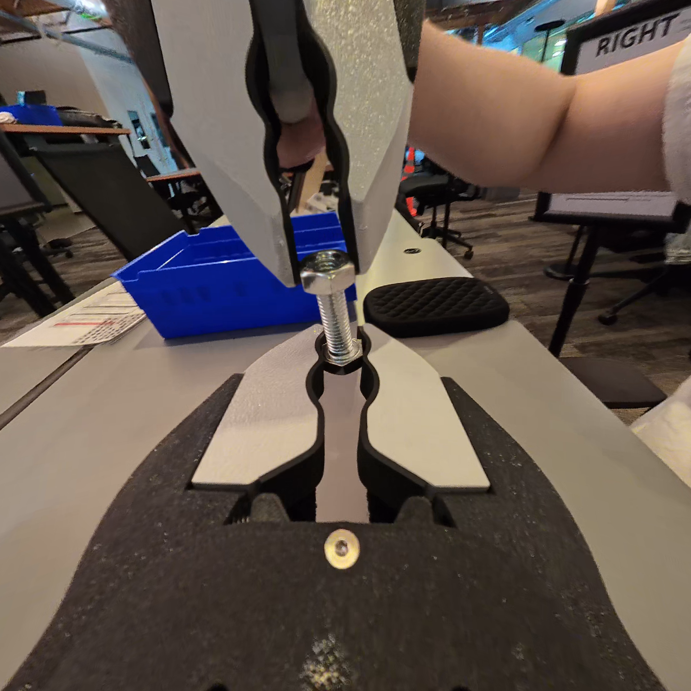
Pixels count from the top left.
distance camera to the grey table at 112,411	0.304 m
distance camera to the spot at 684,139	0.203 m
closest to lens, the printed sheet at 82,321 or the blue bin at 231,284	the blue bin
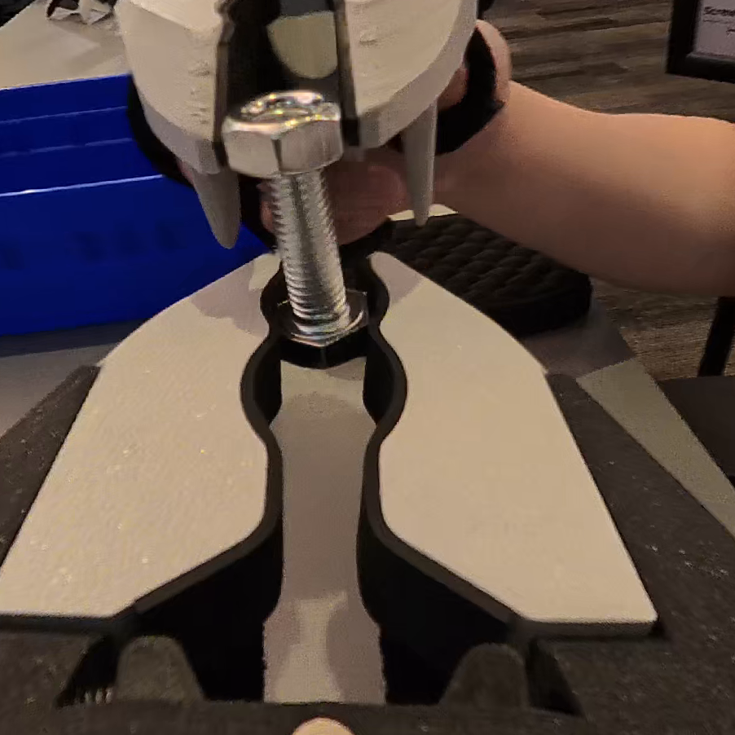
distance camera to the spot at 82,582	0.067 m
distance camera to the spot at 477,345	0.103 m
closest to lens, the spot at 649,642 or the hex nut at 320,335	the spot at 649,642
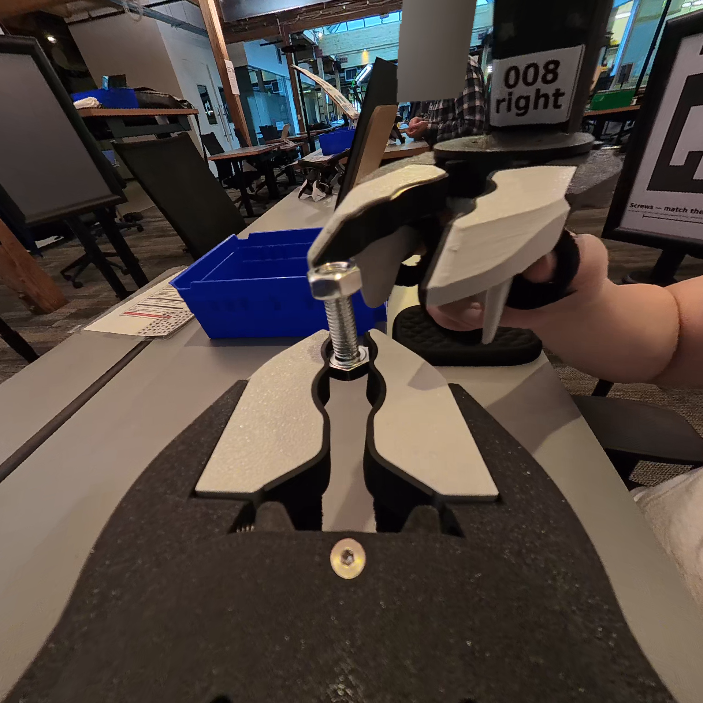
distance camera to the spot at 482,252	0.081 m
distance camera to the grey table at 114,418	0.353 m
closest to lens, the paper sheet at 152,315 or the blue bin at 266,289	the blue bin
